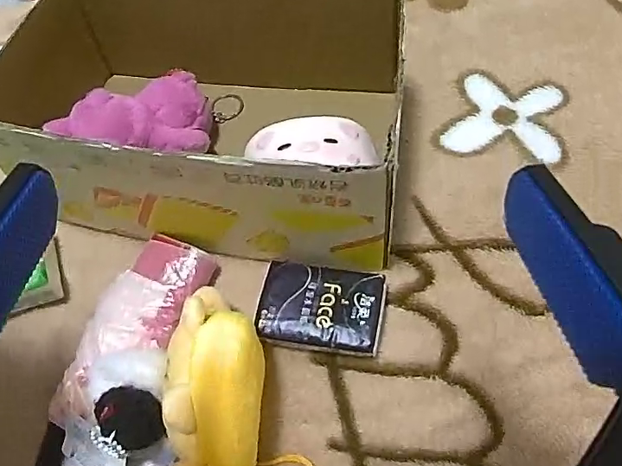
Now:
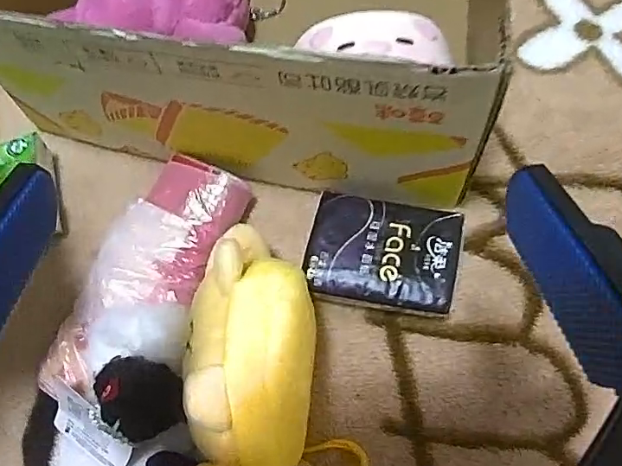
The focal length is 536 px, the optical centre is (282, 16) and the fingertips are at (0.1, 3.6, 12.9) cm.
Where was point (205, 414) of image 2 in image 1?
[176, 419]
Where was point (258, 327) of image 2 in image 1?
[215, 358]
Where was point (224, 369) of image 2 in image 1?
[190, 387]
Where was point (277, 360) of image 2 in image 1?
[231, 383]
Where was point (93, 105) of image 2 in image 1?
[87, 196]
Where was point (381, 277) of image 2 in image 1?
[317, 325]
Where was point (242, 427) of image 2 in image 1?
[205, 432]
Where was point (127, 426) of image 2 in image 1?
[121, 436]
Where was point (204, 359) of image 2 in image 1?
[176, 382]
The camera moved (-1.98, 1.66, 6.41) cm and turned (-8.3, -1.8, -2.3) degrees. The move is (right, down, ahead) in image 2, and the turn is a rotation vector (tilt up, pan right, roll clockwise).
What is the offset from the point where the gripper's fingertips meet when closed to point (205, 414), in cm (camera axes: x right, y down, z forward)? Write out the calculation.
In image 1: (176, 419)
Lens distortion: too large to triangulate
Depth by eye ≈ 12.2 cm
Right of the camera ≈ -2.2 cm
Down from the camera ≈ 11.5 cm
From the fingertips = (right, down, depth) - fingertips = (-2.2, 11.5, 12.2) - (0.1, 3.6, 12.9) = (-2.3, 7.9, -0.7) cm
Between the fingers? no
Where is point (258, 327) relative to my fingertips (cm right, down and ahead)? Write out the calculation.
In image 1: (215, 358)
Lens distortion: too large to triangulate
Depth by eye ≈ 14.3 cm
Right of the camera ≈ -0.7 cm
Down from the camera ≈ 9.5 cm
From the fingertips = (right, down, depth) - fingertips = (-0.7, 9.5, 14.3) - (0.1, 3.6, 12.9) = (-0.8, 5.9, 1.4) cm
Between the fingers? no
